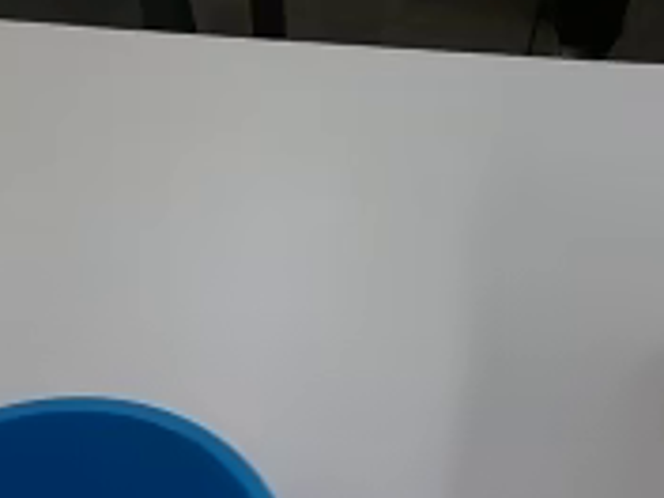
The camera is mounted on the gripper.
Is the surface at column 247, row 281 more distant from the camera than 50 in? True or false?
False.
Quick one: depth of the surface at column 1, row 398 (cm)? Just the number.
53.7
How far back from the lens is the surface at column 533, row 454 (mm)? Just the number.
513
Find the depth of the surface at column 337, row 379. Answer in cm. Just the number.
54.4
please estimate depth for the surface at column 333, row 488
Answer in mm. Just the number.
500
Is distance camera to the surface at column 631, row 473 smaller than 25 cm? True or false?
False.
